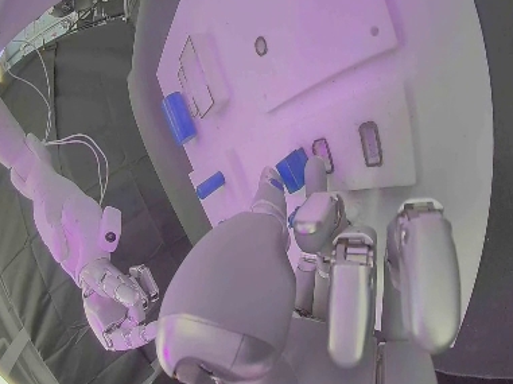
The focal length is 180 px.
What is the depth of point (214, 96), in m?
0.164
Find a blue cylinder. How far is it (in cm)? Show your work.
Location: (177, 113)
Endpoints: (169, 94), (188, 140)
Span in pixels = sqrt((188 - 169)^2 + (140 - 94)^2) = 50 px
Actual span ≈ 6.3 cm
Distance = focal length * actual span / span in pixels = 180 * 6.3 / 50 = 22.7 cm
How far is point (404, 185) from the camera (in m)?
0.102
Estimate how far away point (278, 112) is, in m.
0.146
